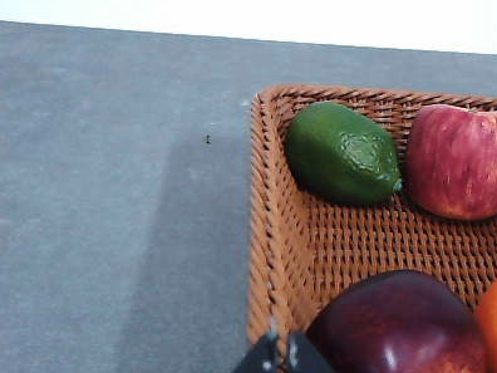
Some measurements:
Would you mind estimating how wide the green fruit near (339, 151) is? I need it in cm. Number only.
8.0
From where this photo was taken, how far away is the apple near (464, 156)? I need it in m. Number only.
0.330
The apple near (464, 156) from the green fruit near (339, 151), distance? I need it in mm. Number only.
73
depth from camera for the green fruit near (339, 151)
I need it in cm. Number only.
34.9
